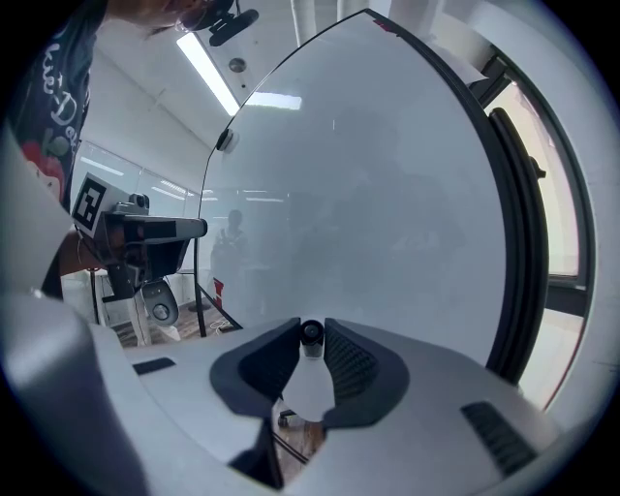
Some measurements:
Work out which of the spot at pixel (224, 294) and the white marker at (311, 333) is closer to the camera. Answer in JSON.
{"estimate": "white marker at (311, 333)"}
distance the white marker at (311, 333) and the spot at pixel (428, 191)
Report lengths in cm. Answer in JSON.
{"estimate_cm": 15.3}
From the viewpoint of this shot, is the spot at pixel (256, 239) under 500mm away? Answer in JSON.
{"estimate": true}
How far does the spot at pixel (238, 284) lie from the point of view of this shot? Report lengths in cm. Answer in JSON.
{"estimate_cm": 34.0}
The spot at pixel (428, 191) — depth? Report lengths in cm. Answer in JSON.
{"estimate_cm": 10.3}
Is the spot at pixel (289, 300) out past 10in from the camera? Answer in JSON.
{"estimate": false}
